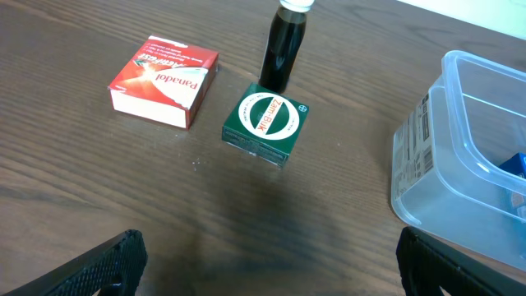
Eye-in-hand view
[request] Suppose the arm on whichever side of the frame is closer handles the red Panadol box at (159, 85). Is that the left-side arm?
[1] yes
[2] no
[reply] [1] yes
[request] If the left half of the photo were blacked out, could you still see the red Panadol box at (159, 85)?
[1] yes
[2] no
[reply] [2] no
